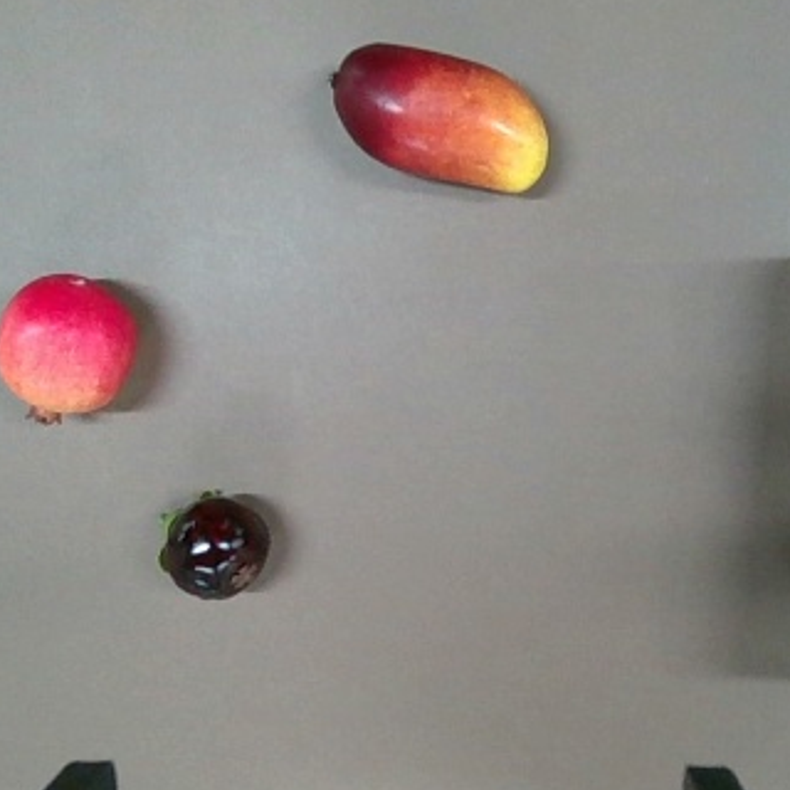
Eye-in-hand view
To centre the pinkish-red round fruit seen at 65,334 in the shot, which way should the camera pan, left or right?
left
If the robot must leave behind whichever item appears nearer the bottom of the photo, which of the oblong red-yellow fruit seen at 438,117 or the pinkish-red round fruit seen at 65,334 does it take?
the oblong red-yellow fruit
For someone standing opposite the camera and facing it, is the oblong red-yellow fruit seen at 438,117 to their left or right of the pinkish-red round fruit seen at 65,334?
left
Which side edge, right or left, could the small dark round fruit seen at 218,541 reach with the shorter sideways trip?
left
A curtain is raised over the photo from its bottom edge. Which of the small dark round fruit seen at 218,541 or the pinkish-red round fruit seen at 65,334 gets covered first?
the small dark round fruit
